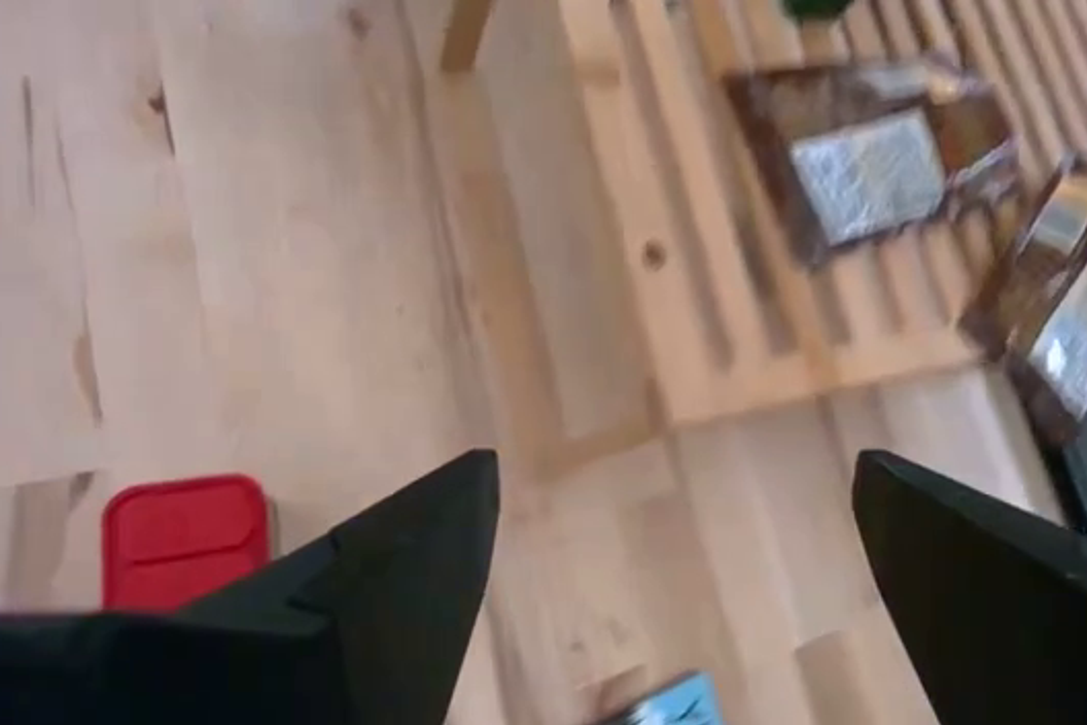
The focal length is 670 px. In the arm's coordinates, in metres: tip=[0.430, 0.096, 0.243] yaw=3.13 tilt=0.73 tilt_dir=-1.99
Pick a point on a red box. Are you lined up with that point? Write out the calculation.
Red box: at (184, 542)
Going straight down, the gripper lands at: (474, 543)
Offset right in the image ≈ -0.107 m
Offset up in the image ≈ -0.005 m
Image right, in the arm's axes = (cos(yaw), sin(yaw)) = (cos(3.13), sin(3.13)) = (-1.000, 0.012)
Image up, in the arm's axes = (-sin(yaw), cos(yaw)) = (-0.012, -1.000)
Move = offset right × image right + offset up × image up = -0.107 × (-1.000, 0.012) + (-0.005) × (-0.012, -1.000) = (0.107, 0.004) m
Target = tip + move = (0.430, 0.096) + (0.107, 0.004) = (0.537, 0.100) m
Distance to move = √(0.107² + 0.004²) = 0.107 m
Lined up (within 0.02 m)? 0.107 ≥ 0.02, so no
